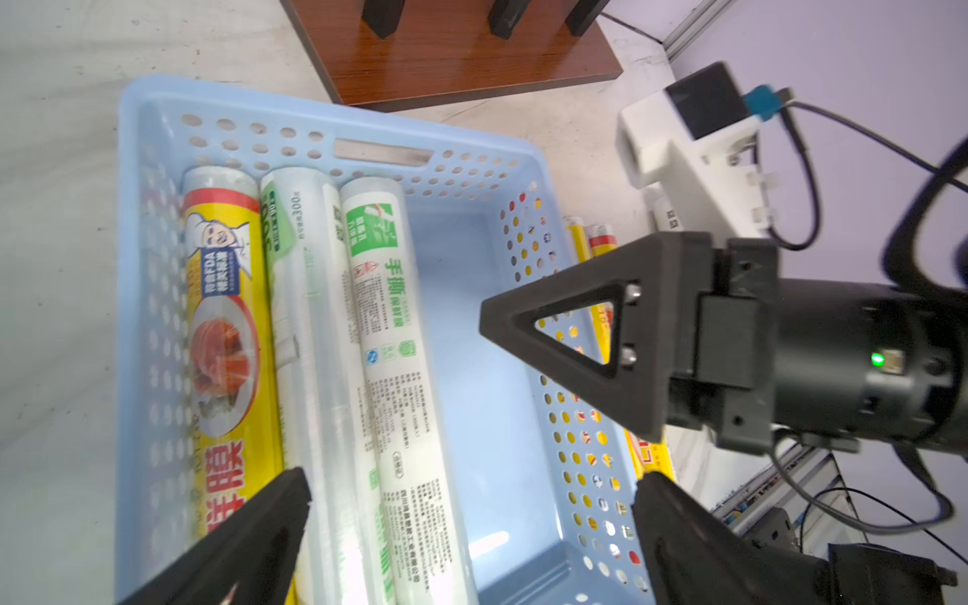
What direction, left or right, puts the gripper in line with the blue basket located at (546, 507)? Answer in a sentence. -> To grasp the blue basket located at (546, 507), the jaws have to slide right.
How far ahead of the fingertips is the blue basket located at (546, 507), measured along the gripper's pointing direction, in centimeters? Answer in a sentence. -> Looking down the gripper's axis, the fingertips are behind the blue basket located at (546, 507) by 11.7 centimeters.
